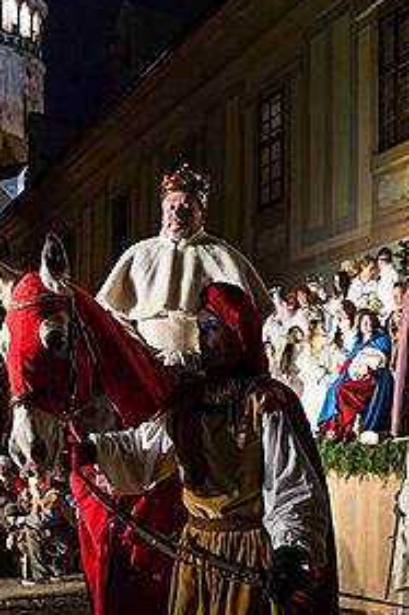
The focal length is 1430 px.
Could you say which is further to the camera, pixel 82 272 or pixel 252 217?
pixel 82 272

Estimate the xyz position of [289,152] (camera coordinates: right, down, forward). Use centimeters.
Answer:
(136, -248, 2278)

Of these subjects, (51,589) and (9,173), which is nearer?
(51,589)

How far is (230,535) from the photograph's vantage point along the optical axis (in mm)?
5074

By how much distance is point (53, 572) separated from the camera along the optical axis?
19.9m

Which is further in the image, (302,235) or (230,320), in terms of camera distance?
(302,235)

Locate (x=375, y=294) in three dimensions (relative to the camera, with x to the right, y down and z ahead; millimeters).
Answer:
(2011, -157, 16902)

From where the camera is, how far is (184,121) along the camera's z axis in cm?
2805

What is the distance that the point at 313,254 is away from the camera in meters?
21.5

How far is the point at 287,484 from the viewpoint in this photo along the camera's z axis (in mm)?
4835

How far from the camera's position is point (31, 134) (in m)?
46.1

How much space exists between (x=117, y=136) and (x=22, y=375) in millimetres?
26966

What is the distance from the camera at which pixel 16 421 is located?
18.4ft

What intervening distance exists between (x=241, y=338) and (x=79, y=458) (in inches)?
35.5

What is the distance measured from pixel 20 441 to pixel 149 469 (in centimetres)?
52

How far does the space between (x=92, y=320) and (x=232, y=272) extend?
1.22 m

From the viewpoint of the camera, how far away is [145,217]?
99.6 ft

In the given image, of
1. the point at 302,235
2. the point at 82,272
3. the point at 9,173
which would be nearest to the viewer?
the point at 302,235

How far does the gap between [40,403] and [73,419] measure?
236 mm

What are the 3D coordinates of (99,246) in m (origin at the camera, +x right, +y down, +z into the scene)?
(-2.52, -1.47, 34.20)

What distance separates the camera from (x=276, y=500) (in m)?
4.83

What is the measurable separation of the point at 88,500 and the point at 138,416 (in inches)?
20.0

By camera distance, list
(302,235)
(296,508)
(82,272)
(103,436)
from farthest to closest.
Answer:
(82,272), (302,235), (103,436), (296,508)
